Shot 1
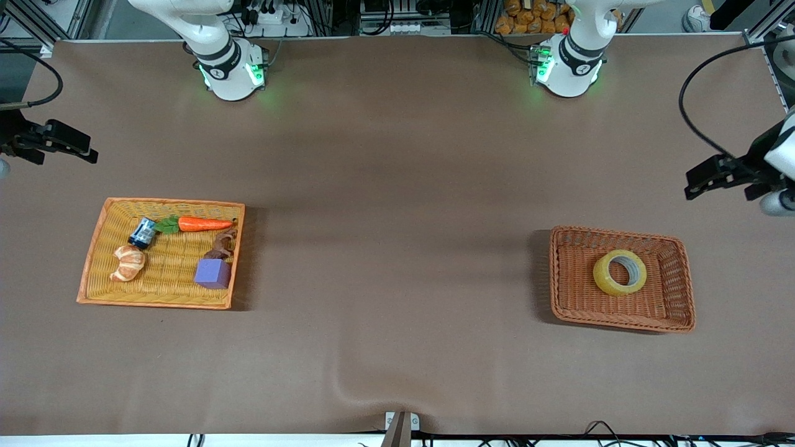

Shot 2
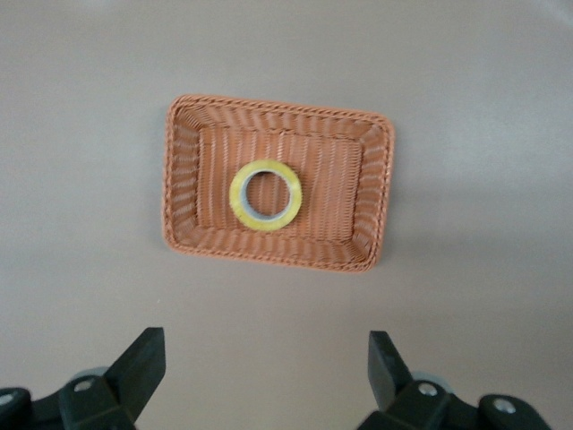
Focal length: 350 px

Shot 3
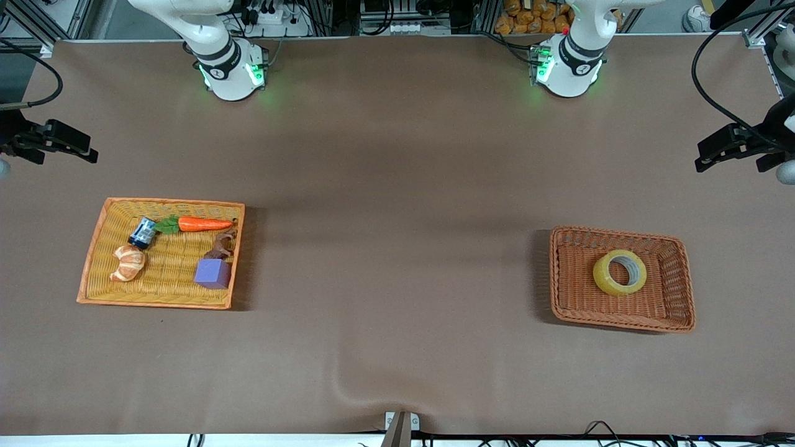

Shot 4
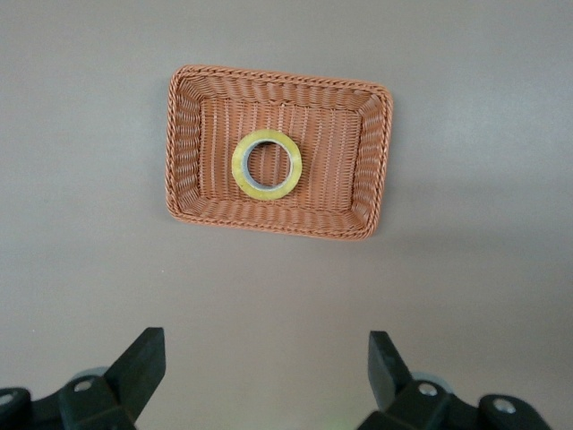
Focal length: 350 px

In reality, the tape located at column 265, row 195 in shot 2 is 0.113 metres wide.
